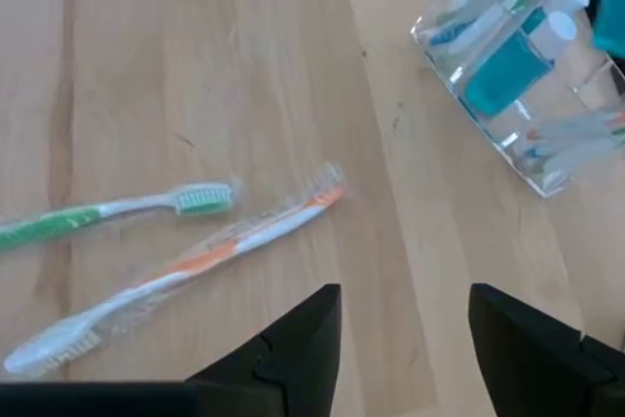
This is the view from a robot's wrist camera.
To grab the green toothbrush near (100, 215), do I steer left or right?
Left

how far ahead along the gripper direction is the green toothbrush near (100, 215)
99 millimetres

